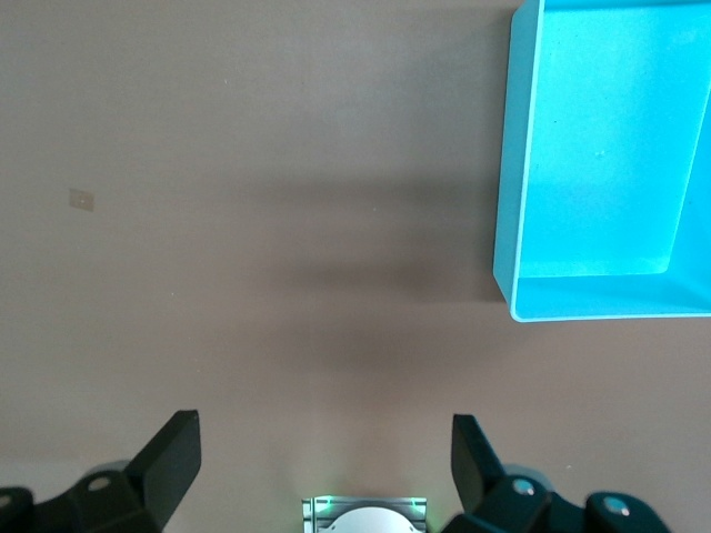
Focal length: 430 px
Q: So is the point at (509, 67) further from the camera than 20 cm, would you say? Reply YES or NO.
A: YES
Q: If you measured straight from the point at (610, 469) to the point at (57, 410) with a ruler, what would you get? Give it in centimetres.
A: 83.0 cm
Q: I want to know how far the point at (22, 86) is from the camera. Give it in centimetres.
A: 47.1 cm
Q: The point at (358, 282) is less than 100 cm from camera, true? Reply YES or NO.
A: YES
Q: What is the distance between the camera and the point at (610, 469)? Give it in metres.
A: 0.649 m
